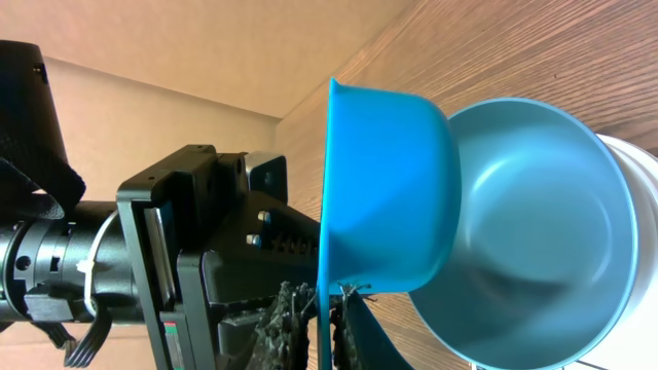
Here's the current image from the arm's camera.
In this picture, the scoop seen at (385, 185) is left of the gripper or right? Right.
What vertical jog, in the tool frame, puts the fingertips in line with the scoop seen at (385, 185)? 31mm up.
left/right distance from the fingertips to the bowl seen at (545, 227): 161mm right.
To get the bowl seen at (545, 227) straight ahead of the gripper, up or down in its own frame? Down.
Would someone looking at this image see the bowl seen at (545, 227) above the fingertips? Yes.
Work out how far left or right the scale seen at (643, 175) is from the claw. 189mm right.
